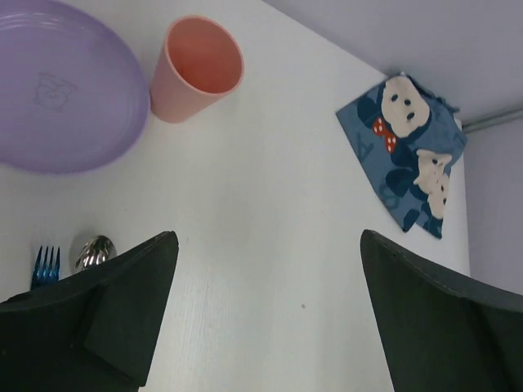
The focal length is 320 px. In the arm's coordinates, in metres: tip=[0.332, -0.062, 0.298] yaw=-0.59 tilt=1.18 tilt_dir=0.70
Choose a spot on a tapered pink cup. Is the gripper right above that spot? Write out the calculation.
Tapered pink cup: at (200, 68)
Where the gripper would land: (140, 256)
Offset right in the picture ≈ 0.033 m
Offset up in the picture ≈ 0.218 m
Picture right, in the arm's axes = (cos(yaw), sin(yaw)) = (cos(-0.59), sin(-0.59)) = (0.831, -0.556)
Picture up, in the arm's axes = (-sin(yaw), cos(yaw)) = (0.556, 0.831)
Move = offset right × picture right + offset up × picture up = 0.033 × (0.831, -0.556) + 0.218 × (0.556, 0.831) = (0.149, 0.163) m
New position = tip + move = (0.332, -0.062) + (0.149, 0.163) = (0.481, 0.101) m
Distance to move = √(0.149² + 0.163²) = 0.221 m
Lined up (within 0.02 m)? 0.221 ≥ 0.02, so no
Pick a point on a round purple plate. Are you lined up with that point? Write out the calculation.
Round purple plate: at (57, 90)
Where the gripper would land: (140, 256)
Offset right in the picture ≈ -0.108 m
Offset up in the picture ≈ 0.181 m
Picture right, in the arm's axes = (cos(yaw), sin(yaw)) = (cos(-0.59), sin(-0.59)) = (0.831, -0.556)
Picture up, in the arm's axes = (-sin(yaw), cos(yaw)) = (0.556, 0.831)
Move = offset right × picture right + offset up × picture up = -0.108 × (0.831, -0.556) + 0.181 × (0.556, 0.831) = (0.011, 0.210) m
New position = tip + move = (0.332, -0.062) + (0.011, 0.210) = (0.343, 0.148) m
Distance to move = √(0.011² + 0.210²) = 0.210 m
Lined up (within 0.02 m)? 0.210 ≥ 0.02, so no
